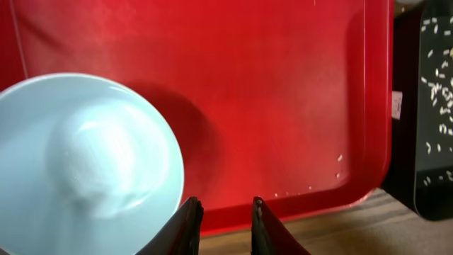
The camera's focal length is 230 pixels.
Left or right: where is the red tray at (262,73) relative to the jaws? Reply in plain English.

Horizontally, the red tray at (262,73) is offset from the gripper to the right.

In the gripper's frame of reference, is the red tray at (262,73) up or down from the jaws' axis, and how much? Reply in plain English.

The gripper's vertical error to the red tray at (262,73), expressed in its own frame, is 2.9 centimetres up.

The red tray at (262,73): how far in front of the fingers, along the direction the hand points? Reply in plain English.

Moving straight along its axis, the tool tip reaches the level of the red tray at (262,73) after 11.9 centimetres.

